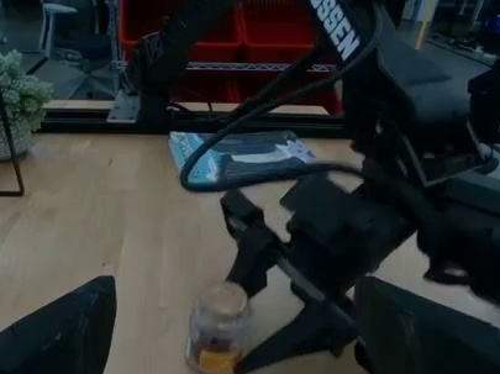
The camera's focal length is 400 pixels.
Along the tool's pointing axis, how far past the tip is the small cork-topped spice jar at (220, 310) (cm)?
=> 11.9 cm
